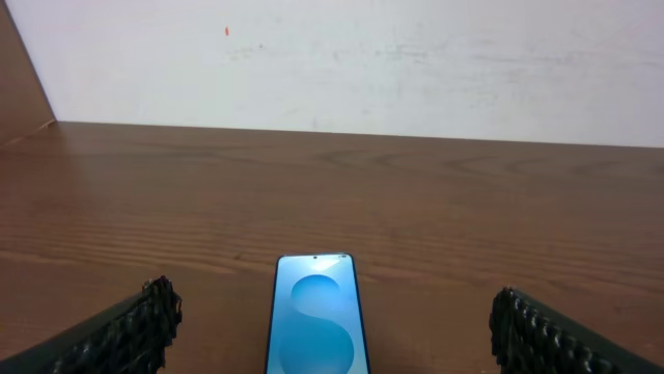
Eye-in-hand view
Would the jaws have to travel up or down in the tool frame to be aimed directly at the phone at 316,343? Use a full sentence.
In the gripper frame, the vertical direction toward the phone at 316,343 is down.
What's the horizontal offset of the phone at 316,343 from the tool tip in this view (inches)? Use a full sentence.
The off-center distance of the phone at 316,343 from the gripper centerline is 0.5 in to the left.
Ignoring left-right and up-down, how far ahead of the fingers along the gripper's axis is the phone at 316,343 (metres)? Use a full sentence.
Depth-wise, along the approach, the phone at 316,343 lies in front of the fingers by 0.106 m.
